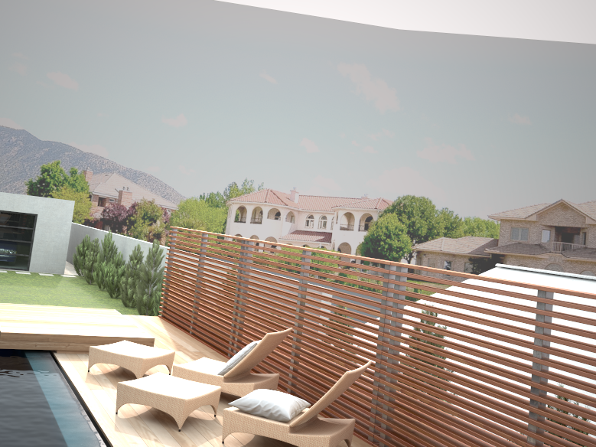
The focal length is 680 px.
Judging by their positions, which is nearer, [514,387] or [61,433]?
[514,387]

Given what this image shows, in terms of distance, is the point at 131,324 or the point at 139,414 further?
the point at 131,324

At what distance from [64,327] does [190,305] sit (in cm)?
269

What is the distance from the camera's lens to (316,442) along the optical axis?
5.85 meters

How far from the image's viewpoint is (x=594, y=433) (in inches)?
181

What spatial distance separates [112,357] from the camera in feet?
26.2

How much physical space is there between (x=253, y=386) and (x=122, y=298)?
11.7m

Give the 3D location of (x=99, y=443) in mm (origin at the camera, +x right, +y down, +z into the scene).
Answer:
(-1653, 1820, 5780)

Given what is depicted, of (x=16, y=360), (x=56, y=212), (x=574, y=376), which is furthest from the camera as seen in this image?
(x=56, y=212)

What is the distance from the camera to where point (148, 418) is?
6.62 m

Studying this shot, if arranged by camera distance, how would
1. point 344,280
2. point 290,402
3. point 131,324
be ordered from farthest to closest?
point 131,324 → point 344,280 → point 290,402

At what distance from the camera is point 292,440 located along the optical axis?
5.93 m

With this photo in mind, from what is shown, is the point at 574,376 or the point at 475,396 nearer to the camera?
the point at 475,396

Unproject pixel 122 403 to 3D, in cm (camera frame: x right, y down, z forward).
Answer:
(-168, 171, 660)

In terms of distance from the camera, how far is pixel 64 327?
9.44 m

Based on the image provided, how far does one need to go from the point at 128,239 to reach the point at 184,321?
1053cm

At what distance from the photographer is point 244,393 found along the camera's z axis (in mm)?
7368

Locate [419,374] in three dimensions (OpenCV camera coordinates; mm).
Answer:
(1074, 1329, 6231)

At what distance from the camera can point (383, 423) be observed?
21.8 feet

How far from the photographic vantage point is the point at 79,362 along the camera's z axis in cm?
855

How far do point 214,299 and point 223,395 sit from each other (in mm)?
3093

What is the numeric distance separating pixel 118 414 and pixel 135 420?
0.23 metres

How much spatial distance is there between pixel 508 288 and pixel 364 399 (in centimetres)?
970
